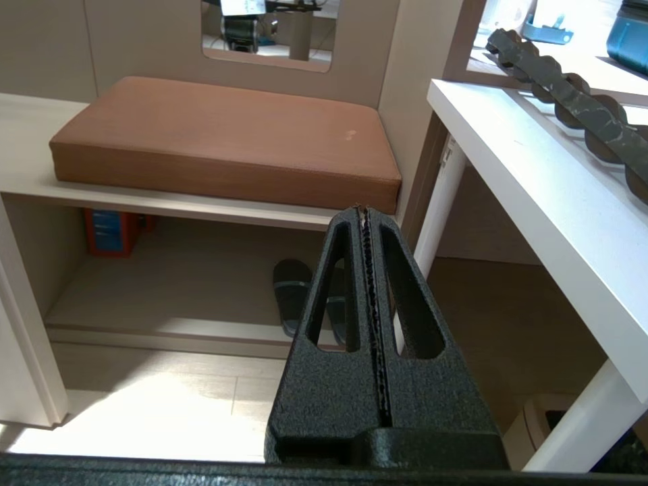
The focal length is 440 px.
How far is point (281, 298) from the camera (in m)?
1.100
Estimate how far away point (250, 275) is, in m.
1.183
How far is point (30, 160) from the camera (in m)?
0.873
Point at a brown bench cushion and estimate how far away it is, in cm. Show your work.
Position in the image: (171, 136)
Opposite edges: (65, 125), (393, 159)
Size in the image = sqrt((393 - 65)^2 + (159 - 125)^2) = 330 px
Physical size: about 64.7 cm
Distance = focal length * physical size / size in the image = 440 * 64.7 / 330 = 86.3 cm
